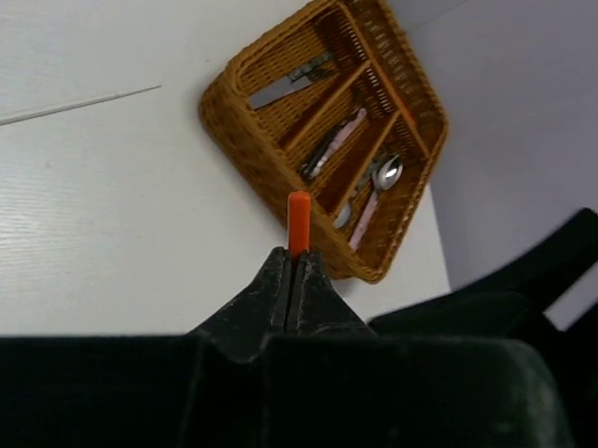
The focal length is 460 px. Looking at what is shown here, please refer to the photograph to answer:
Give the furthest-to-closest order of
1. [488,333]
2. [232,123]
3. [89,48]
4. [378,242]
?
[378,242], [232,123], [89,48], [488,333]

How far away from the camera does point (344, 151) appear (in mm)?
607

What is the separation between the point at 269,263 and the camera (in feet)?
0.420

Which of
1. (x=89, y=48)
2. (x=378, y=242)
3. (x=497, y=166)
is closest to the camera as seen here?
(x=89, y=48)

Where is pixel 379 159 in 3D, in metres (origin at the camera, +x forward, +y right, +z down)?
(0.659, 0.118, -0.095)

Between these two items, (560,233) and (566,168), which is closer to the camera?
(560,233)

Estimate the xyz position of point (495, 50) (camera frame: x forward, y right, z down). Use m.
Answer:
(0.776, 0.347, -0.306)

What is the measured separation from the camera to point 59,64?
0.373m

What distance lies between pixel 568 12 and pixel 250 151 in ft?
1.948

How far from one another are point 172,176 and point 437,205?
22.47 inches

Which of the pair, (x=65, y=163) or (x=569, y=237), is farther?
(x=65, y=163)

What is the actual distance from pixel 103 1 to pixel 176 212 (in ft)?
0.669

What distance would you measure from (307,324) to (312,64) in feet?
1.810

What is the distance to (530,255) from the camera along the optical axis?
0.206 meters

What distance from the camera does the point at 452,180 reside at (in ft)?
2.738

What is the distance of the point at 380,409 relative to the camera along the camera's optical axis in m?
0.031

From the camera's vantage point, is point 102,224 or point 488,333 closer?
point 488,333

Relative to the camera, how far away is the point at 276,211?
1.662 ft

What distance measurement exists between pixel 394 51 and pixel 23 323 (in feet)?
2.067

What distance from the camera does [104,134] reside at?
38.9 centimetres

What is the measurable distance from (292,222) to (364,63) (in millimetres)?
528

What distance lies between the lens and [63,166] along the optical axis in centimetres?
36.0

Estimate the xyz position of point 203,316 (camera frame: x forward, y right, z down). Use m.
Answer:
(0.422, -0.087, 0.085)
